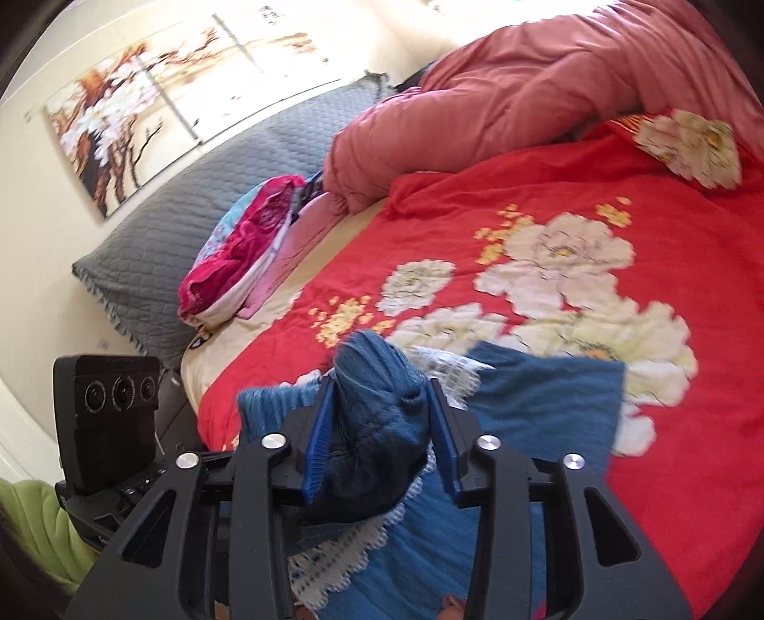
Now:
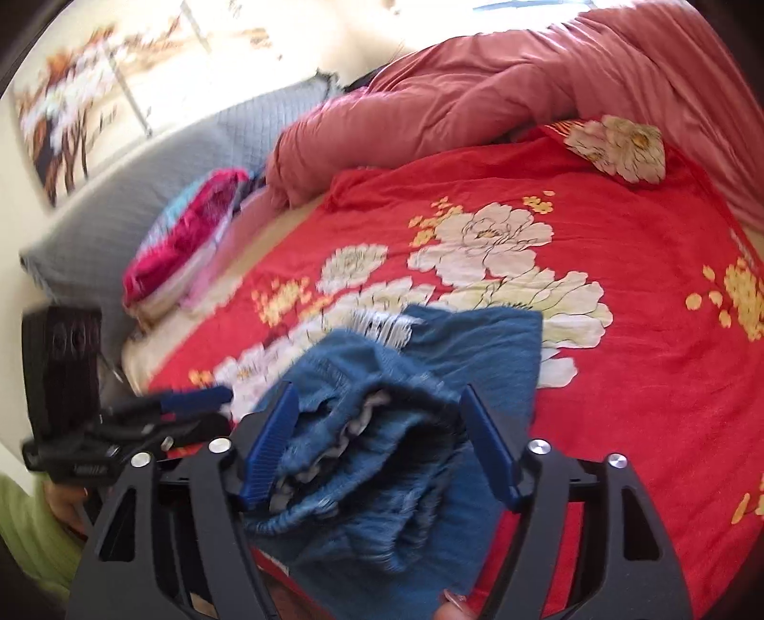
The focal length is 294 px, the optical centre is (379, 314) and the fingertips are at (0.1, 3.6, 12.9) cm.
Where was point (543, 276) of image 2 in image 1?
[624, 309]
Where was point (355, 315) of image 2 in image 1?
[417, 353]
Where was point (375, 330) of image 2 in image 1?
[438, 374]
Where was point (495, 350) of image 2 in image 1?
[571, 413]
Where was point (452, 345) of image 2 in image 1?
[523, 399]
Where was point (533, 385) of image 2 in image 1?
[608, 454]
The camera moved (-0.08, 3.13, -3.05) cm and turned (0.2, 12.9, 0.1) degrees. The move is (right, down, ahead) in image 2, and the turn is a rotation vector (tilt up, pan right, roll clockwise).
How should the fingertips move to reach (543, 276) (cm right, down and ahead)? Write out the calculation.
Same point in image 1: (624, 309)
Lens distortion: too large to triangulate
Depth by eye ≈ 24.3 cm
Right of the camera ≈ 15.3 cm
Down from the camera ≈ -3.5 cm
Offset = (right, down, depth) − fingertips = (15.3, -3.5, 24.3) − (0.1, 3.6, 12.9) = (15.2, -7.1, 11.4) cm
Between the fingers? no
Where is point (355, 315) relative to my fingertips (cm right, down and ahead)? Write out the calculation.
Same point in image 1: (417, 353)
Lens distortion: small
With the camera's turn undone = (417, 353) rotated by (-0.2, -12.9, -0.1) degrees = (351, 354)
Shift in y = 354 − 315 = 39 px
Pixels from centre = 354 − 314 = 40 px
Depth = (focal length × move down − pixels from centre × move ahead) / shift = (294 × 3.13 − 40 × (-3.05)) / 39 = (920.22 − (-122)) / 39 = 1042.22 / 39 = 26.7 cm
Right of the camera = (x − centre x) × depth / focal length = (355 − 379) × 26.7 / 294 = -2.2 cm
Down from the camera = (y − centre y) × depth / focal length = (315 − 314) × 26.7 / 294 = 0.1 cm
Offset = (right, down, depth) − fingertips = (-2.2, 0.1, 26.7) − (0.1, 3.6, 12.9) = (-2.3, -3.5, 13.8) cm
Between the fingers? no
